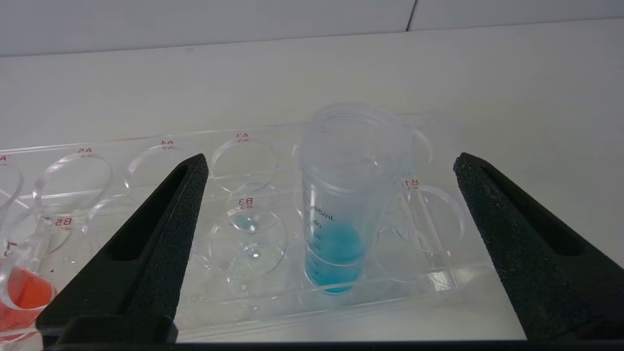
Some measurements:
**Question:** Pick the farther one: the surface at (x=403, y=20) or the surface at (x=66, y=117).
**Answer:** surface at (x=403, y=20)

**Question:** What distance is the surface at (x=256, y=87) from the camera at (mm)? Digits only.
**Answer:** 277

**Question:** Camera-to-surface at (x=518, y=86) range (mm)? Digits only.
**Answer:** 291

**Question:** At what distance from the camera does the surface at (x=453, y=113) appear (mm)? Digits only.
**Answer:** 268

